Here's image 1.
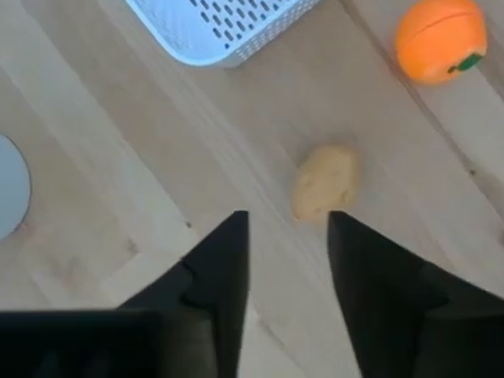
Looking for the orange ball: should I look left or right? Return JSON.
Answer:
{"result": "right"}
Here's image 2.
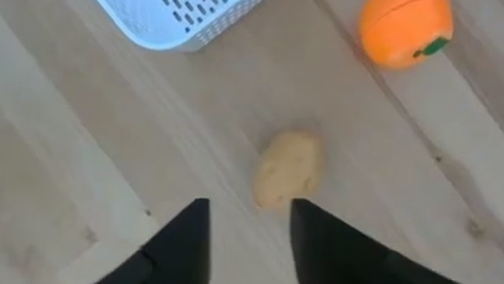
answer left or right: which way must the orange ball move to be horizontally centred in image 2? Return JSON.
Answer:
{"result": "left"}
